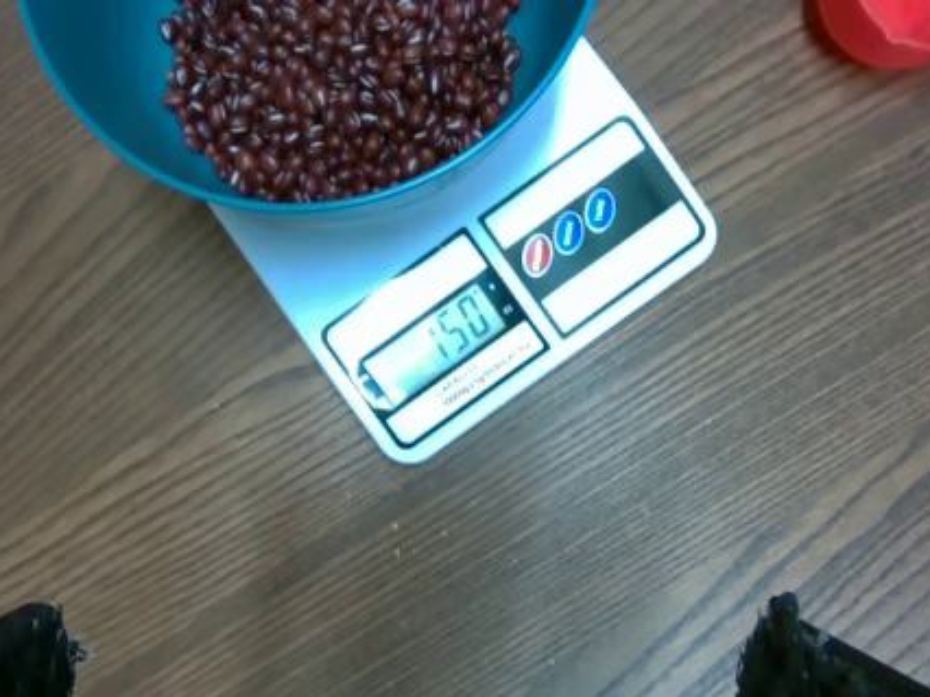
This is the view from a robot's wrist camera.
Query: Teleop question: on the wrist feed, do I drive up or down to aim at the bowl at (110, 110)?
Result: Up.
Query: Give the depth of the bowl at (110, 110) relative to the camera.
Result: It's roughly 8.3 in from the lens.
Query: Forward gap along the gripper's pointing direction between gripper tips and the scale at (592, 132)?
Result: About 8.3 in, forward only.
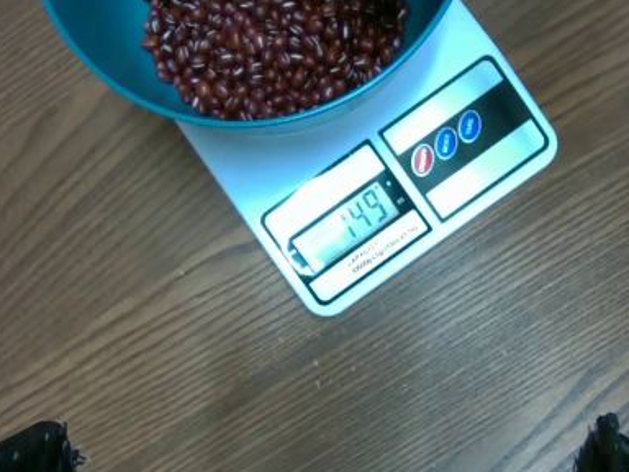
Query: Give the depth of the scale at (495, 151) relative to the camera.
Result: It's roughly 10.5 in from the lens.
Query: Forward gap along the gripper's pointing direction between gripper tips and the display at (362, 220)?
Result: About 7.1 in, forward only.
